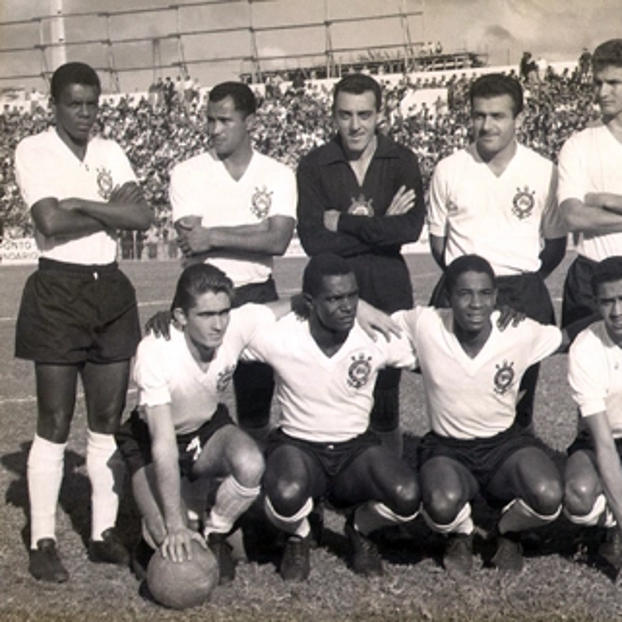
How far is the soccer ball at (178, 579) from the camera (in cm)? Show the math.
Edges: (145, 575), (219, 575)
Real size ≈ 28.2 cm
Apparent size = 219 − 145 = 74 px
Focal length ≈ 1090 px
Distance from the camera = focal length × real size / apparent size = 1090 × 28.2 / 74 = 415.4 cm
